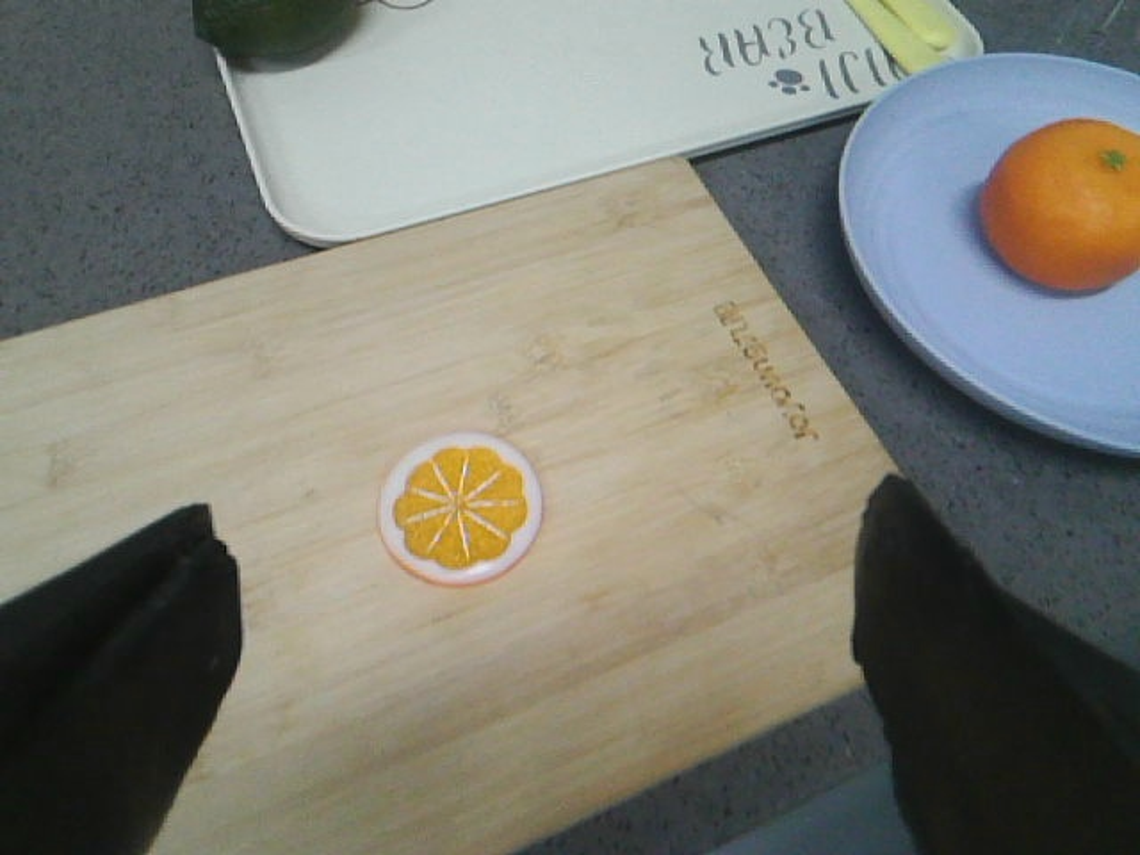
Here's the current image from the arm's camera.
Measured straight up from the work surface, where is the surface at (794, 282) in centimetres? 0.0
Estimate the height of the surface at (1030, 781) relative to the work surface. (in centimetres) 22.6
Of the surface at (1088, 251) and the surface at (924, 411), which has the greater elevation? surface at (1088, 251)
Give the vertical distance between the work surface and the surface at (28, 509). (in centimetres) 1.6
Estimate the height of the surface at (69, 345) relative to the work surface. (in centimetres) 1.6
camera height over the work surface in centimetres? 30.1
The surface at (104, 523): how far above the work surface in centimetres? 1.5
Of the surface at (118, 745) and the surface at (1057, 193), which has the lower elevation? surface at (1057, 193)
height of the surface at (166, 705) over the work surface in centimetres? 21.1
